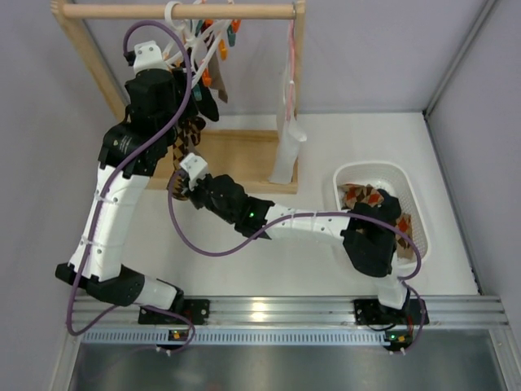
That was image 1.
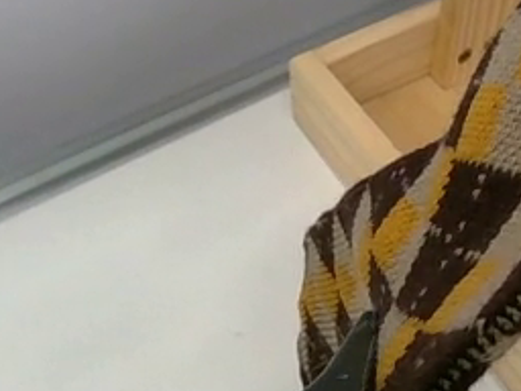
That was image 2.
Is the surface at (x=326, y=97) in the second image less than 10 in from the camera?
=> nope
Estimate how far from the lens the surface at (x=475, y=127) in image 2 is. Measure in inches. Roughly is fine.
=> ~5 in
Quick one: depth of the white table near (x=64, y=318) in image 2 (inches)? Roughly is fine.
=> ~17 in
